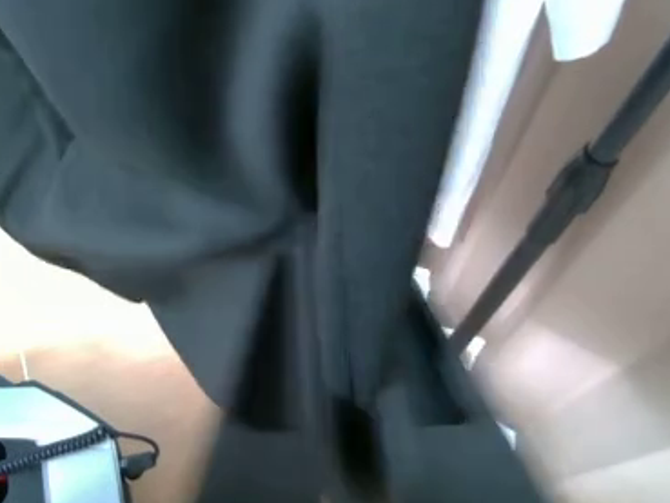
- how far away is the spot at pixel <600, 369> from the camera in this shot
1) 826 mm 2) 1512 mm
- 1
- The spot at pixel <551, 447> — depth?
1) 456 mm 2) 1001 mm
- 2
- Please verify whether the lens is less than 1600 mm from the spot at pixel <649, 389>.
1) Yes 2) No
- 1
